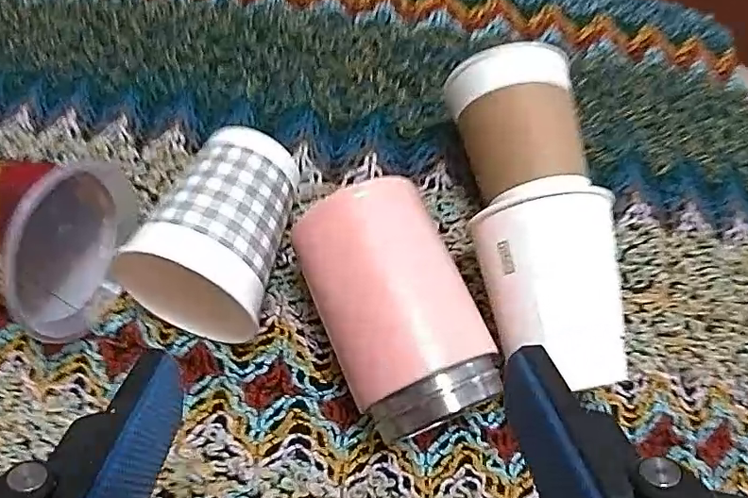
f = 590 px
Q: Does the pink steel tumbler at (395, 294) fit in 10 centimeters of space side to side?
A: Yes.
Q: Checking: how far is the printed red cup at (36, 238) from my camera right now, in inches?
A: Roughly 9.1 inches.
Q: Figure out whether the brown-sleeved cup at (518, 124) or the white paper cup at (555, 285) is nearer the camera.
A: The white paper cup.
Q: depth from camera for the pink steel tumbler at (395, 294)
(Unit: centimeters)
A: Roughly 22.8 centimeters.
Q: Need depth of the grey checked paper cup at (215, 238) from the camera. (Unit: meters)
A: Roughly 0.233 meters.
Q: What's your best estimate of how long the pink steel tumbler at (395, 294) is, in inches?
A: Roughly 4.1 inches.
